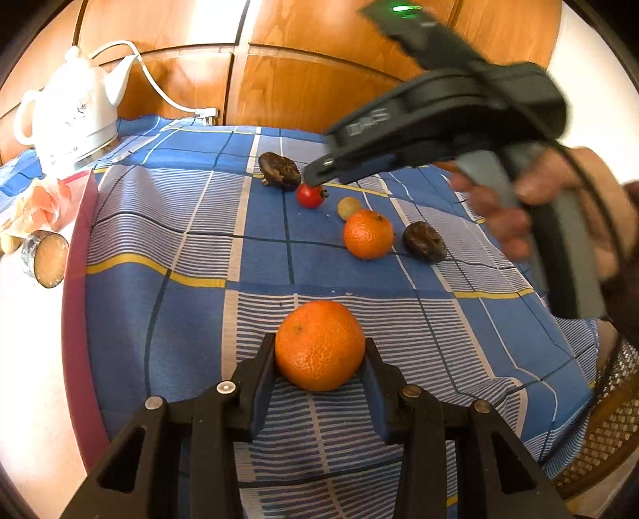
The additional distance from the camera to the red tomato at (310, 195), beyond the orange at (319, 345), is 12 centimetres.
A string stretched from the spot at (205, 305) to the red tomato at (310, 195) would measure 14 centimetres.
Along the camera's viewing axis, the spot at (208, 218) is 18 centimetres out.
